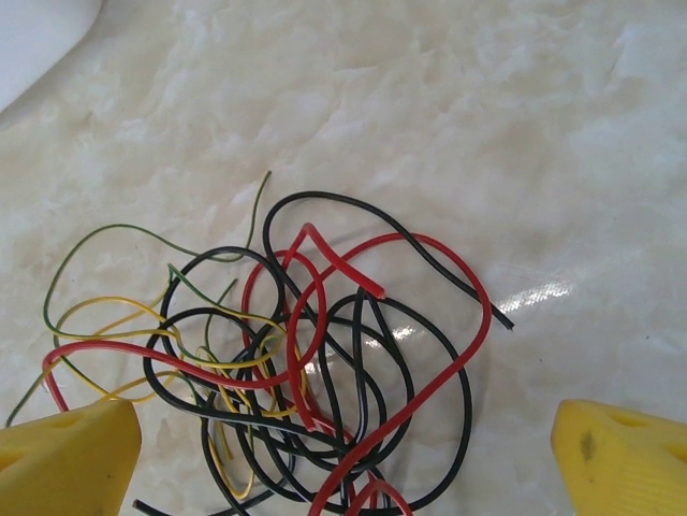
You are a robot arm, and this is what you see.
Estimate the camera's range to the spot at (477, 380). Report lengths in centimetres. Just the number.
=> 18.4
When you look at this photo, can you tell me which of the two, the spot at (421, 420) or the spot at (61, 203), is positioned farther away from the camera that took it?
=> spot at (61, 203)
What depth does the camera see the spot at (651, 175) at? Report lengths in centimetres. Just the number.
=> 17.8
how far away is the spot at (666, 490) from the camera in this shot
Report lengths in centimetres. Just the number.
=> 6.3
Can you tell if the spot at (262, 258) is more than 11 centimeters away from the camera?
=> Yes.
